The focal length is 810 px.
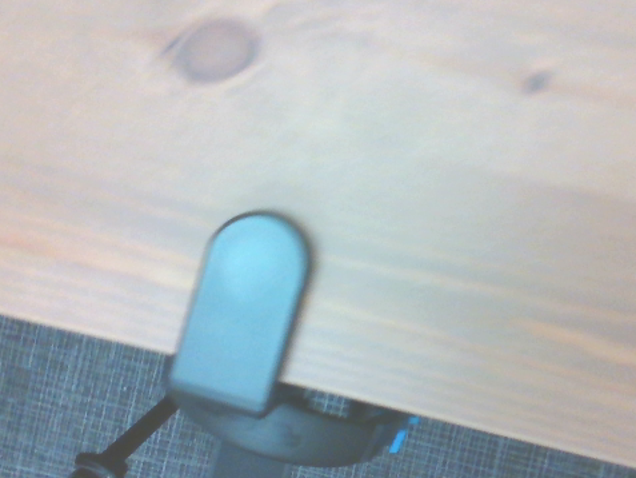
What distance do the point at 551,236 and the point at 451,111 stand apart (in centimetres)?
5.7

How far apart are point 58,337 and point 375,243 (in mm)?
970

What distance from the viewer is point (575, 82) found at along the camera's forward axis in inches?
11.09

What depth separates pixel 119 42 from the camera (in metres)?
0.31

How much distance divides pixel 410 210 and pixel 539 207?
0.151 ft

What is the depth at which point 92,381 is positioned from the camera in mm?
1160

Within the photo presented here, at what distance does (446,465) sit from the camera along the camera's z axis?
3.445ft

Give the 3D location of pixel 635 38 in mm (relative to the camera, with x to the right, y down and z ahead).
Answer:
(109, -69, 278)

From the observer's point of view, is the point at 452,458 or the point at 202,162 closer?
the point at 202,162

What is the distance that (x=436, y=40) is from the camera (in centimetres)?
29.0

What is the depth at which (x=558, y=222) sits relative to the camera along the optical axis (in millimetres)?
285

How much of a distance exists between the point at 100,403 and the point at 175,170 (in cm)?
92.4

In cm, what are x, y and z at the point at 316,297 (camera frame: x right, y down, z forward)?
(-0.1, 2.1, 29.8)

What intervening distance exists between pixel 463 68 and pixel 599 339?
0.11 meters

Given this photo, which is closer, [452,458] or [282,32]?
[282,32]

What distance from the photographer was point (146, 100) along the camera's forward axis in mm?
308

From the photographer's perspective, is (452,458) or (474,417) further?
(452,458)

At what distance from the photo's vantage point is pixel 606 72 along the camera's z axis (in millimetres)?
280

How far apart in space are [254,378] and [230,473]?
0.425 ft

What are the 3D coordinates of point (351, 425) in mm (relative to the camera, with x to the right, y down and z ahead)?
(13, 71, 305)

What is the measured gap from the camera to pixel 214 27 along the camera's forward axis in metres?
0.30
